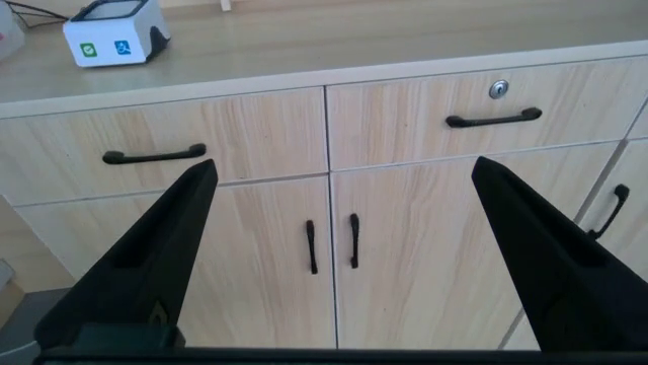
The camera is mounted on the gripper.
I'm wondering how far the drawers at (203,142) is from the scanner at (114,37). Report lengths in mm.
174 mm
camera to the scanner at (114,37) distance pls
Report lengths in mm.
423 mm
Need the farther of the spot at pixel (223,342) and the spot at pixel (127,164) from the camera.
The spot at pixel (223,342)
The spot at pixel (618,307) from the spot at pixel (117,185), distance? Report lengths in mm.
531 mm
